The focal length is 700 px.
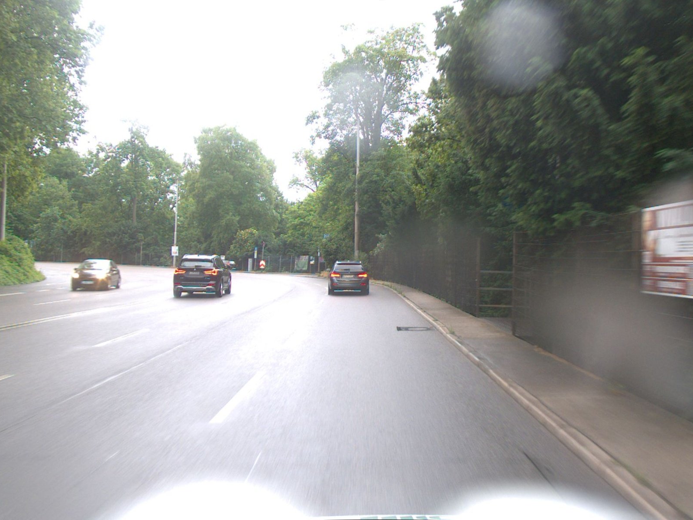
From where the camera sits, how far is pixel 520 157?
11.1 m

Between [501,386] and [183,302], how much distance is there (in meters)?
17.9

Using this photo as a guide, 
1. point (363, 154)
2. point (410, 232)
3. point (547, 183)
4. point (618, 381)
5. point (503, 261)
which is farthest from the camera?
point (363, 154)

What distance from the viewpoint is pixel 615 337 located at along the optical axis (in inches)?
325

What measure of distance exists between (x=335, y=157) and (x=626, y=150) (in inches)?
2206

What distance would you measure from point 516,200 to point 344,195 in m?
46.2

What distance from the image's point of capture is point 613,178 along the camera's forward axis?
9700 millimetres

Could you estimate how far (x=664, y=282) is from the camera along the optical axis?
26.2ft

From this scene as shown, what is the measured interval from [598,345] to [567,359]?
1336mm

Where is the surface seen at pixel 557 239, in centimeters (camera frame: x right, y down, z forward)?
(322, -30, 1052)

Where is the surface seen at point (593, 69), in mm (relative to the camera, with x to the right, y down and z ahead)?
(3064, -2259, 8539)

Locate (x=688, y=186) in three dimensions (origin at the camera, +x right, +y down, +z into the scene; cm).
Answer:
(384, -79, 770)

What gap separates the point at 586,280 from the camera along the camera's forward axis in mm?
9150

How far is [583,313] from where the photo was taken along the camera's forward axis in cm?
913

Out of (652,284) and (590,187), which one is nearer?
(652,284)

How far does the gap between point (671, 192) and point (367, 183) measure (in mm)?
44326

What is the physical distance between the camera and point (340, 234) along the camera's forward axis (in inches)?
2287

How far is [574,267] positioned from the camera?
391 inches

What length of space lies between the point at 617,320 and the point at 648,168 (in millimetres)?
1922

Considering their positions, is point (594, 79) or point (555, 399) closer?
point (555, 399)

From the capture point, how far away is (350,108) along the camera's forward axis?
2058 inches

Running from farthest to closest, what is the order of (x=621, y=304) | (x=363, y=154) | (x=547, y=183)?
(x=363, y=154)
(x=547, y=183)
(x=621, y=304)

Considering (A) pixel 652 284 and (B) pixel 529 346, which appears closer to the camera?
(A) pixel 652 284
